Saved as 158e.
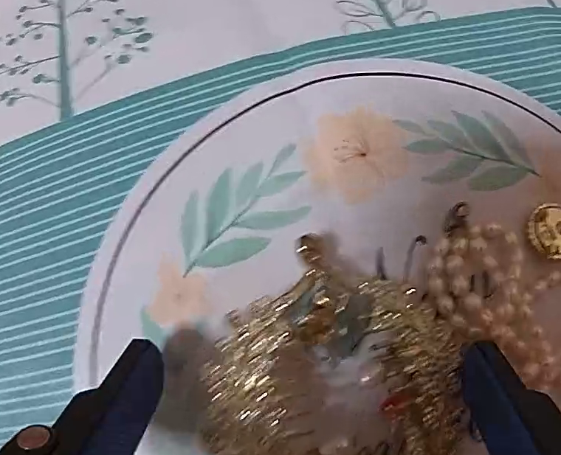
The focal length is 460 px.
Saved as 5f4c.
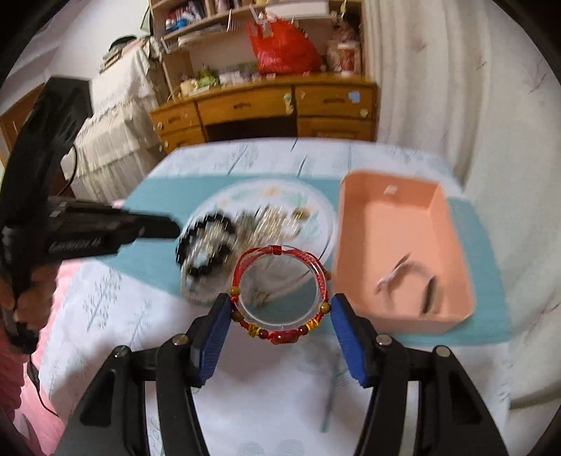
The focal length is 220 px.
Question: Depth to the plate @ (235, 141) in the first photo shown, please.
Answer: 14.4 cm.

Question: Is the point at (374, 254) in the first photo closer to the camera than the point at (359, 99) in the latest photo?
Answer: Yes.

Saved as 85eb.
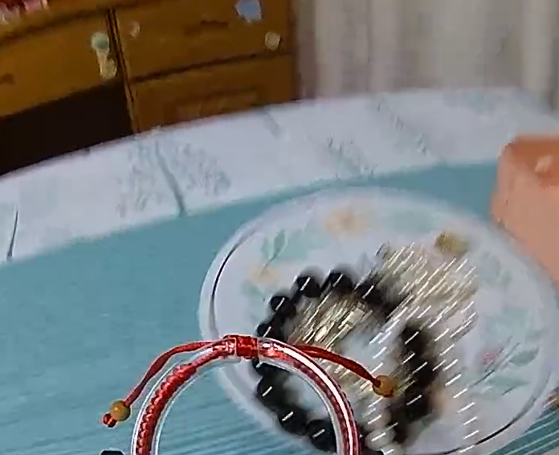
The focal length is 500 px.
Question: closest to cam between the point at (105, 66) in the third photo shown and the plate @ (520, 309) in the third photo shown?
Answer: The plate @ (520, 309) in the third photo shown.

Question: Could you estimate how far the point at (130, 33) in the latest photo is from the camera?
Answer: 83.7 cm.

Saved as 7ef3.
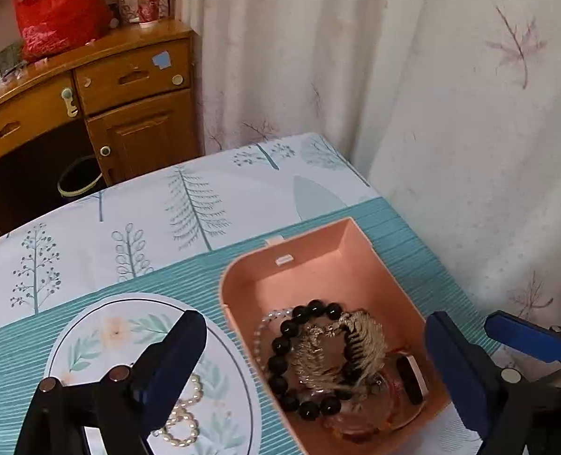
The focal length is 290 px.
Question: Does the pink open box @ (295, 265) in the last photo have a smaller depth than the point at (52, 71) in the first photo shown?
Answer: No.

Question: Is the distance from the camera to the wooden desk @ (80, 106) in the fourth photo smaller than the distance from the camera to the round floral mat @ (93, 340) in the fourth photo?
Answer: No.

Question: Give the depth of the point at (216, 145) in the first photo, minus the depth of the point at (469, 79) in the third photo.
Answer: -51.1 cm.

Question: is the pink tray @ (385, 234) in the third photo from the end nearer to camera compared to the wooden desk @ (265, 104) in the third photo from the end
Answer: Yes.

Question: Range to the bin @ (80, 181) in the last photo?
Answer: 91.2 cm.

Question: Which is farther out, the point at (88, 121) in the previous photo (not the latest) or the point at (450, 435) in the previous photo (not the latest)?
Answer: The point at (88, 121) in the previous photo (not the latest).

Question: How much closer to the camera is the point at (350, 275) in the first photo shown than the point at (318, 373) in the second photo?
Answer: 2.3 cm.

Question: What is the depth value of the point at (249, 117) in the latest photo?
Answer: 57.0 cm.

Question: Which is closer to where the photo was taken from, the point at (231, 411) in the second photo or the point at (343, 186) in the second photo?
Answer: The point at (231, 411) in the second photo.

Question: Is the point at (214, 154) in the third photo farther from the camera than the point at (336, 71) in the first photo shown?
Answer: Yes.

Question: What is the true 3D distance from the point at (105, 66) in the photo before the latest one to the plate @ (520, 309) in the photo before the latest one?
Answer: 82.5 cm.

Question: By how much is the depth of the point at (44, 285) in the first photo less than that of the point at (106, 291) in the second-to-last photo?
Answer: 14.0 cm.

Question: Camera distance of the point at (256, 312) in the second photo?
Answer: 19.4 cm.

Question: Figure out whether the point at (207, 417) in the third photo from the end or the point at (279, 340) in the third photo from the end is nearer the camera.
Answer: The point at (279, 340) in the third photo from the end.

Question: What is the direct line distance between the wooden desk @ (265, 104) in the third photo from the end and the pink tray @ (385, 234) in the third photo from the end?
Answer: 85.2 cm.

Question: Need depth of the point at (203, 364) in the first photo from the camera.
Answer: 12.4 cm.

